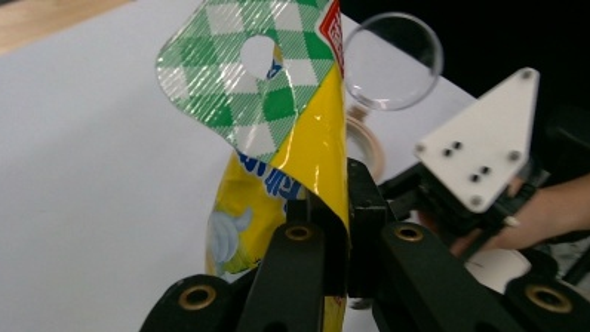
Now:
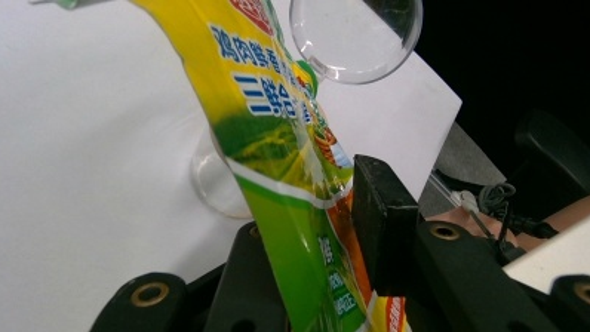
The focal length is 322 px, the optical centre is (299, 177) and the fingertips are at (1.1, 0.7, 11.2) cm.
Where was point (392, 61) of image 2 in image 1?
[423, 87]
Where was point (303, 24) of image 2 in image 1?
[351, 74]
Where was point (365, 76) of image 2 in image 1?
[403, 102]
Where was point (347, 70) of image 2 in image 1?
[389, 100]
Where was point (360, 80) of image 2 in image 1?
[400, 106]
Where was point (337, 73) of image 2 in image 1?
[381, 104]
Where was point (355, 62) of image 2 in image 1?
[393, 93]
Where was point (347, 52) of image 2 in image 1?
[386, 87]
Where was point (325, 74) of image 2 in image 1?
[372, 106]
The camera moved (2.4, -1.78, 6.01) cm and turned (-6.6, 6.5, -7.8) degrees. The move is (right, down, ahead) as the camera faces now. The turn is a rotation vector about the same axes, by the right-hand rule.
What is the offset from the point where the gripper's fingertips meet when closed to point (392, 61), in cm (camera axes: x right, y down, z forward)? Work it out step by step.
Same point in image 1: (423, 87)
Lens distortion: small
Corrected for the turn = (423, 87) rotated by (6.6, -6.5, 7.8) degrees = (400, 65)
Parallax in x = 400 − 392 = 8 px, too small to triangulate
Depth ≈ 19.9 cm
Right of the camera = (x − centre x) × depth / focal length = (392 − 299) × 19.9 / 322 = 5.7 cm
Down from the camera = (y − centre y) × depth / focal length = (61 − 177) × 19.9 / 322 = -7.2 cm
Offset = (right, down, depth) − fingertips = (5.7, -7.2, 19.9) − (1.1, 0.7, 11.2) = (4.6, -7.9, 8.7) cm
Would the fingertips close on that exact spot? no
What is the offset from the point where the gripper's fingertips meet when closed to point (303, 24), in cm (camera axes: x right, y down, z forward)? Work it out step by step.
Same point in image 1: (351, 74)
Lens distortion: small
Corrected for the turn = (351, 74) rotated by (6.6, -6.5, 7.8) degrees = (332, 39)
Parallax in x = 332 − 303 = 29 px
Pixels from centre = 332 − 299 = 33 px
Depth = (focal length × move right − pixels from centre × move ahead) / parallax = (322 × 2.4 − 33 × 6.01) / 29 = (772.8 − 198.33) / 29 = 574.47 / 29 = 19.8 cm
Right of the camera = (x − centre x) × depth / focal length = (303 − 299) × 19.8 / 322 = 0.2 cm
Down from the camera = (y − centre y) × depth / focal length = (24 − 177) × 19.8 / 322 = -9.4 cm
Offset = (right, down, depth) − fingertips = (0.2, -9.4, 19.8) − (1.1, 0.7, 11.2) = (-0.9, -10.1, 8.6) cm
Would the fingertips close on that exact spot? no
